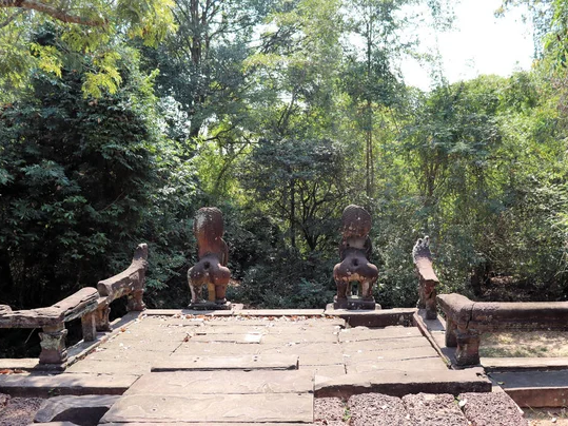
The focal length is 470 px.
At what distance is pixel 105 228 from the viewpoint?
30.0 ft

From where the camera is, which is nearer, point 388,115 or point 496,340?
point 496,340

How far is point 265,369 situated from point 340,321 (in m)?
2.24

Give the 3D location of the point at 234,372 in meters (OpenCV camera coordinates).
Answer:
(-0.41, 1.32, 3.89)

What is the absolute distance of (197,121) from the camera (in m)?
13.1

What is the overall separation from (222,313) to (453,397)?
3.69m

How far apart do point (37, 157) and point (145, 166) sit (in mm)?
1978

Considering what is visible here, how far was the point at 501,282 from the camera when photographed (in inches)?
453

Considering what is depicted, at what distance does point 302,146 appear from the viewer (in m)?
11.2

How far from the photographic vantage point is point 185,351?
478 cm

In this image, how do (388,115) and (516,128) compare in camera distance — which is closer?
(516,128)

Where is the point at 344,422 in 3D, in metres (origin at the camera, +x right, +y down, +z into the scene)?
(0.40, 1.40, 3.14)

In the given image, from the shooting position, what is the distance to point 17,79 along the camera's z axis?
275 inches

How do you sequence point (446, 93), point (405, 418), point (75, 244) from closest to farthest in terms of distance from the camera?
point (405, 418) < point (75, 244) < point (446, 93)

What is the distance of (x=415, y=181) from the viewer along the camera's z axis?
1098 centimetres

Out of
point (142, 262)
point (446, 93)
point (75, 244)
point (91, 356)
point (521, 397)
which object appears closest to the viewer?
point (521, 397)

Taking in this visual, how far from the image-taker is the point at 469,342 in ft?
13.3

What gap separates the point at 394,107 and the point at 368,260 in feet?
18.7

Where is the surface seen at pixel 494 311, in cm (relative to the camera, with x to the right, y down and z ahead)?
(181, 84, 399)

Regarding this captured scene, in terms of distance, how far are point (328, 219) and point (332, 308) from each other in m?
5.14

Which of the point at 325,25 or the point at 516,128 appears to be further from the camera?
the point at 325,25

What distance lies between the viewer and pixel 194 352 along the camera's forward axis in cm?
475

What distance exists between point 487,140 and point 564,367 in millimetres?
5990
